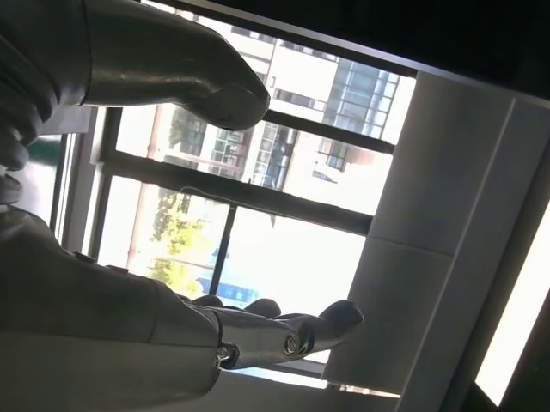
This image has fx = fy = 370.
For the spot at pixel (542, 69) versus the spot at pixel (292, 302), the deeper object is the spot at pixel (292, 302).
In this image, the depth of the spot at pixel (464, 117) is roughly 1.55 metres.
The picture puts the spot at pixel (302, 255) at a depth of 1.95 metres.
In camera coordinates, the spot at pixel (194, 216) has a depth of 1.92 metres.
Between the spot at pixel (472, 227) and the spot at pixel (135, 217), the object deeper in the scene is the spot at pixel (135, 217).
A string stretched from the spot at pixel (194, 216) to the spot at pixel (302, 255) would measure 0.60 metres.
